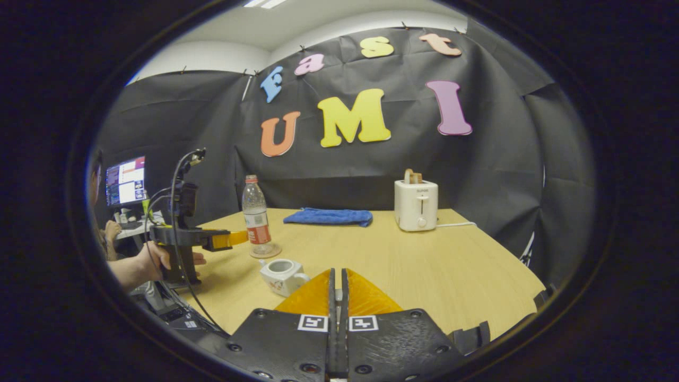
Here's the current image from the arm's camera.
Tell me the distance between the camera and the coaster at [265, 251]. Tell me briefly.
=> The depth of the coaster at [265, 251] is 15.4 inches.
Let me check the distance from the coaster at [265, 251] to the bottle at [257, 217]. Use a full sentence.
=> The straight-line distance between the coaster at [265, 251] and the bottle at [257, 217] is 4.2 inches.
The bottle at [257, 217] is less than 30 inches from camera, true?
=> Yes
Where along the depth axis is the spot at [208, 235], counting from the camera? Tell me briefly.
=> The depth of the spot at [208, 235] is 8.7 inches.
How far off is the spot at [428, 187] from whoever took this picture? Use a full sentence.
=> The spot at [428, 187] appears at a camera distance of 17.3 inches.
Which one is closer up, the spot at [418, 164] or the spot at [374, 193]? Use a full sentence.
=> From the camera's viewpoint, the closer of the spot at [418, 164] and the spot at [374, 193] is the spot at [418, 164].
